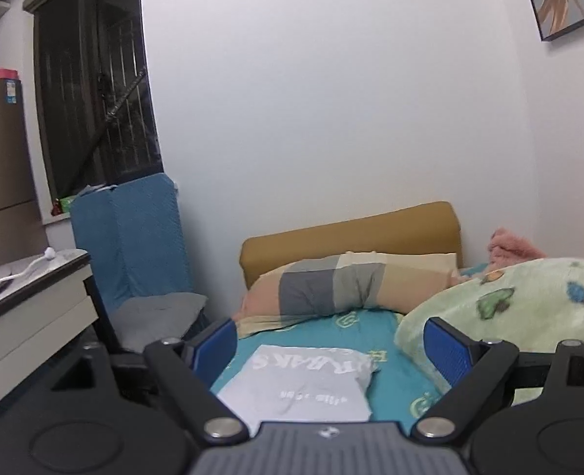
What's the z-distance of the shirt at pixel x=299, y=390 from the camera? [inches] Approximately 26.1 in.
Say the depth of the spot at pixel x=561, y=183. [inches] The camera is 38.8 in from the spot at pixel x=561, y=183.
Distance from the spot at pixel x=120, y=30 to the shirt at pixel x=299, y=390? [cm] They're about 182.8 cm apart.
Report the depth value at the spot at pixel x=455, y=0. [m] Depth: 1.105 m.
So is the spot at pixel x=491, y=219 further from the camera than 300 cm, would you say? Nope.
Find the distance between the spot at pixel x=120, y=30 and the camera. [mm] Depth: 1492 mm.
